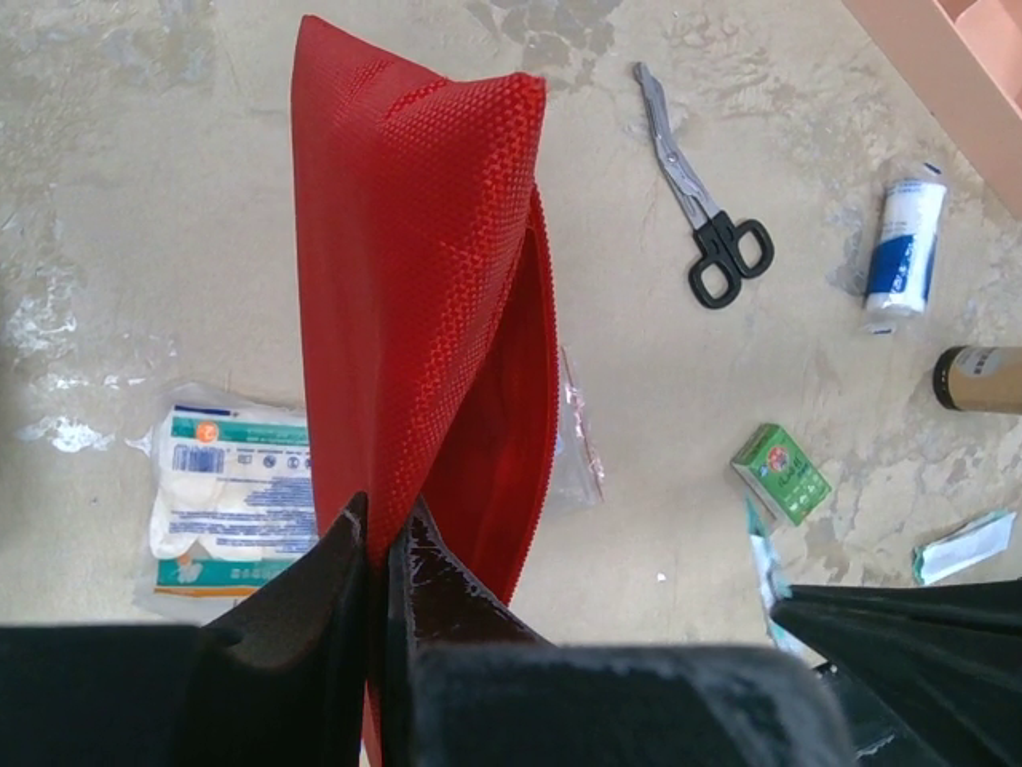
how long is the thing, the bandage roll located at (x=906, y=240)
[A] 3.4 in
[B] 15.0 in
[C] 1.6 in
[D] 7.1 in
A
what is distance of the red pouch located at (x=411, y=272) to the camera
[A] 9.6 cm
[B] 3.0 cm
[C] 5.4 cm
A
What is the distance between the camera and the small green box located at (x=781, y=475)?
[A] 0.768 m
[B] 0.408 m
B
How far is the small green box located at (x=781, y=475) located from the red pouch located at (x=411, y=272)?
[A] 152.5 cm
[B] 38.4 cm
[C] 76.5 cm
B
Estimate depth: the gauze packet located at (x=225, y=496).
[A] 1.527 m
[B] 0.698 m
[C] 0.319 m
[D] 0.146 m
C
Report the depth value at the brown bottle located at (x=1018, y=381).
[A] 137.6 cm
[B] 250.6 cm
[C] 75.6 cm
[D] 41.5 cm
D
